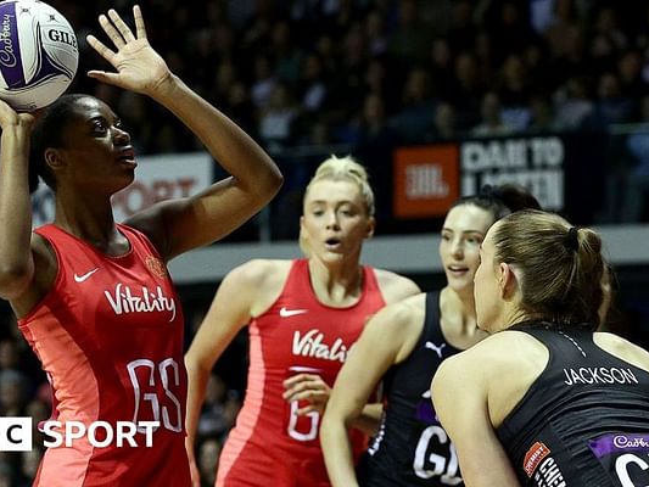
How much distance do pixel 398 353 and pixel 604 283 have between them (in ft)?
3.40

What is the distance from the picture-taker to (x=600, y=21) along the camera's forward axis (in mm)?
12610

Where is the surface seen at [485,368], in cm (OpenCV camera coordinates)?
(36, 28, 327)

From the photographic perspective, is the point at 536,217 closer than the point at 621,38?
Yes

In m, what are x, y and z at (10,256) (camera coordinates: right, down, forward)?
(-0.77, 0.03, 3.57)

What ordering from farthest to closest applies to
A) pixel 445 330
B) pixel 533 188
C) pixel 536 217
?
pixel 533 188 → pixel 445 330 → pixel 536 217

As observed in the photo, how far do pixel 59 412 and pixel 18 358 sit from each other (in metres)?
6.27

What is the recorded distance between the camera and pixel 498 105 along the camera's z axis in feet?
39.5

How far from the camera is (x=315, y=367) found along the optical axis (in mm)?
5426

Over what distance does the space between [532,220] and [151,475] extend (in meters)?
1.27

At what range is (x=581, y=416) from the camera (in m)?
3.25

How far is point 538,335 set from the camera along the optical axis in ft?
11.0

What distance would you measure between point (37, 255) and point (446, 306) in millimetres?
1701

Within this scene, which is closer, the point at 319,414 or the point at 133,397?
the point at 133,397

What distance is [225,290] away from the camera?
549cm

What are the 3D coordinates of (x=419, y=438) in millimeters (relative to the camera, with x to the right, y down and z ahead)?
(322, 663, 4921)

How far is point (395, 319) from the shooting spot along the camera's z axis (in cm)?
489

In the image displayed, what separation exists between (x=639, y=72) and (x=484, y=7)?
1906mm

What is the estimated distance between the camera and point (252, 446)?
5.45 m

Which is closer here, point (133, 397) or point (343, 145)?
point (133, 397)

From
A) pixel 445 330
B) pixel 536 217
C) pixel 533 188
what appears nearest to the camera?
pixel 536 217

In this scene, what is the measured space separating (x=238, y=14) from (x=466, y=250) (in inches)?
393

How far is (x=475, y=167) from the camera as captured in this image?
1119 centimetres
